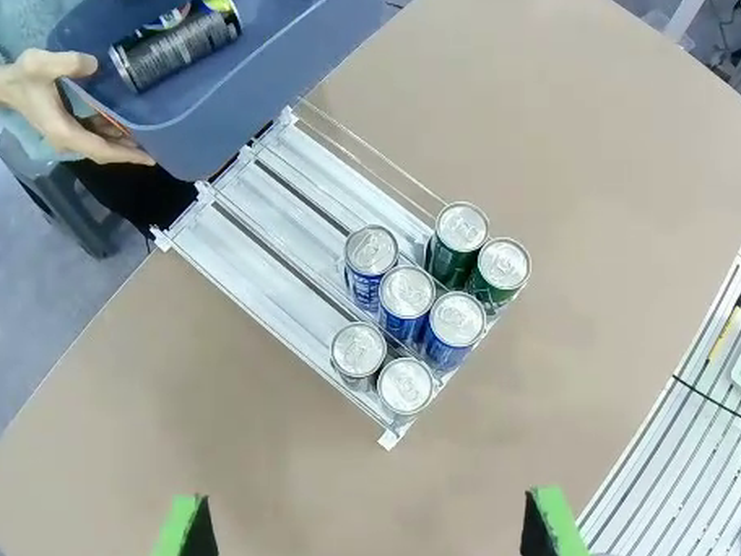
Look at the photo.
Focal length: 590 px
If the green can seen at (499, 278) drifted to the left in the image, would it gain clearance from the blue can seen at (372, 251)?
1) no 2) yes
1) no

Starting your eye at the blue can seen at (372, 251) in the image and moving it to the black can seen at (148, 56), does your gaze move right or left?
1) right 2) left
2) left

Treated as a south-up map, would the green can seen at (499, 278) lie to the south of the black can seen at (148, 56)?
1) no 2) yes
1) no

If someone said the green can seen at (499, 278) is to the right of the black can seen at (148, 56) in this photo, would they be wrong?
1) no 2) yes
1) no

